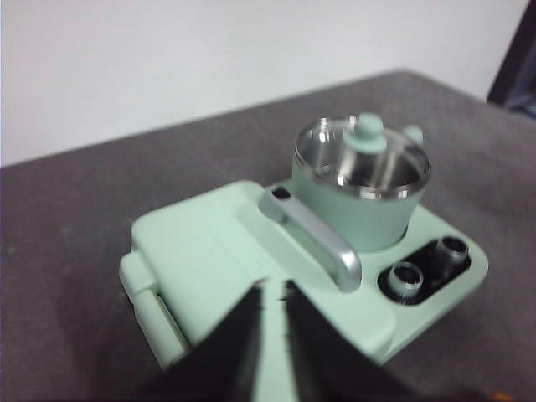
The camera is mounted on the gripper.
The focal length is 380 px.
(1) Along the approach direction, how far is the flat mint-green griddle cover located at (219, 261) past the fingertips?
Solution: 22.6 cm
(2) What lateral offset do the fingertips have to make up to be aligned with the flat mint-green griddle cover located at (219, 261)?
Solution: 5.5 cm to the left
